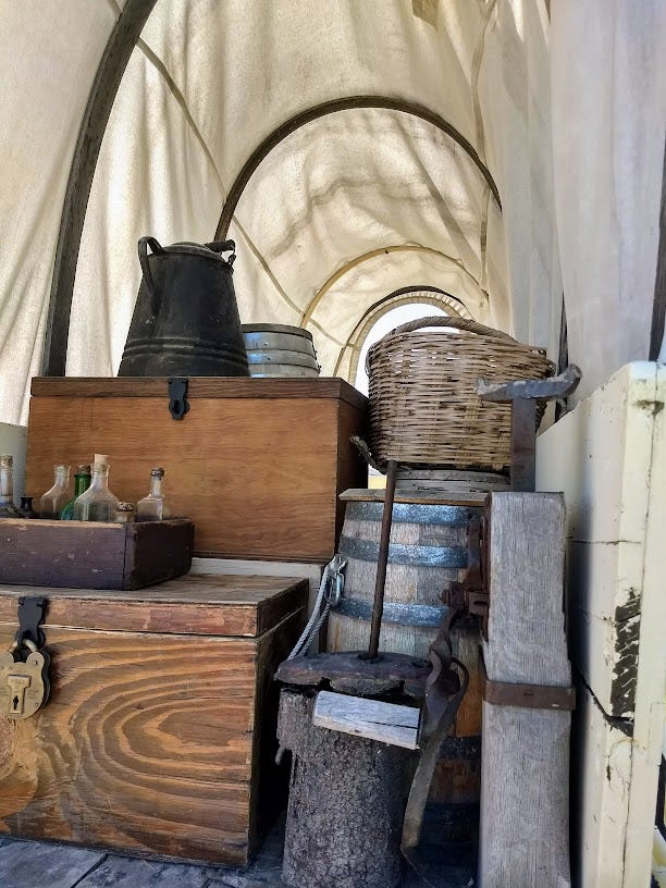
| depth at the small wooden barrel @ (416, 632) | 5.1 feet. |
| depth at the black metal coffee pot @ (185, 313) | 6.7 feet. |
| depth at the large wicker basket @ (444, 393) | 5.9 feet. |
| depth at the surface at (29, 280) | 6.9 feet. |
